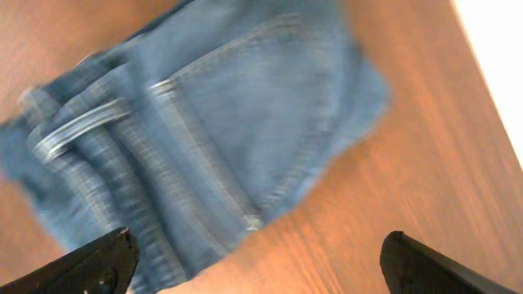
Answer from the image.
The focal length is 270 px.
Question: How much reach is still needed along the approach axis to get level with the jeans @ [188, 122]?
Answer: 14.4 centimeters.

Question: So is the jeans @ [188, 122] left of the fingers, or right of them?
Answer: Left, I think.

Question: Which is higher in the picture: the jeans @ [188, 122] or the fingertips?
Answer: The jeans @ [188, 122] is higher in the picture.

